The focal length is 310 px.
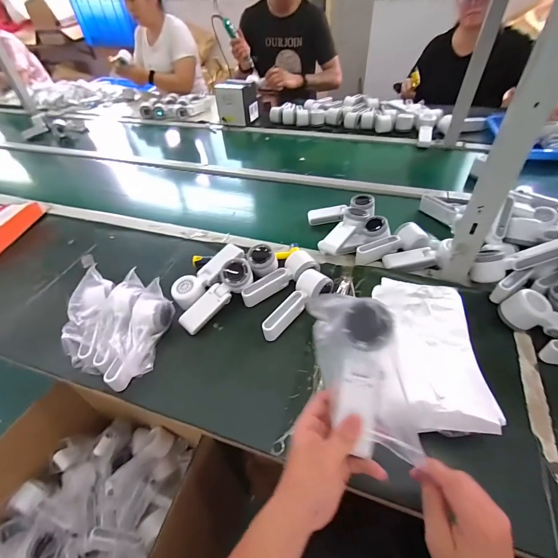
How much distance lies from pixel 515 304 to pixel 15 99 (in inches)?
95.95

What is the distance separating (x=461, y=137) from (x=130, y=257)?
108.8cm

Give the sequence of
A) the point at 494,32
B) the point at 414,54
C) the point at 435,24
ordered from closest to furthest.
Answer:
the point at 494,32 < the point at 435,24 < the point at 414,54

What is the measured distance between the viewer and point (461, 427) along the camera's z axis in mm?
418

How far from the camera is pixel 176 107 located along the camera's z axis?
1.382 m

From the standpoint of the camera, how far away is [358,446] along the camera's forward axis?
33.0cm

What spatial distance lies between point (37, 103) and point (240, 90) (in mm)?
1144

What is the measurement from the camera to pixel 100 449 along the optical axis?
698mm

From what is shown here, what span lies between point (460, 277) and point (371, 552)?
49.3 centimetres

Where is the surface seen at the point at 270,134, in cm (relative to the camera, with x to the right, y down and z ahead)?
(-3.7, -60.8, 131.2)

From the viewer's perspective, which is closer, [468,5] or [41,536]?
[41,536]

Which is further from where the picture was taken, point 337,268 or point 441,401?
point 337,268

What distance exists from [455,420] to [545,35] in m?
0.488

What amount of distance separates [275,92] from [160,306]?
131.4cm

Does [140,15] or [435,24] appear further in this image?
[140,15]

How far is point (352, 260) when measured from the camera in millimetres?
701

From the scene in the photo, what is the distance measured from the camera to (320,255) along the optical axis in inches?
27.85

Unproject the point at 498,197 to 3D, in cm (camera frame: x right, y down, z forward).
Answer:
(33.8, -12.5, 47.9)

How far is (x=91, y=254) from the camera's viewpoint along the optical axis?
78.5 centimetres

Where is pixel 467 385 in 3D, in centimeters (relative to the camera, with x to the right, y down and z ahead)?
(26.9, 15.2, 44.4)

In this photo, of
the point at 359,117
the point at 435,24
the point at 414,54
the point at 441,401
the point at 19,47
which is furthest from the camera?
the point at 19,47

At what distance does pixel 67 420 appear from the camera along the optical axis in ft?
2.332

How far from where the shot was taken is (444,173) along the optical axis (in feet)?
3.737
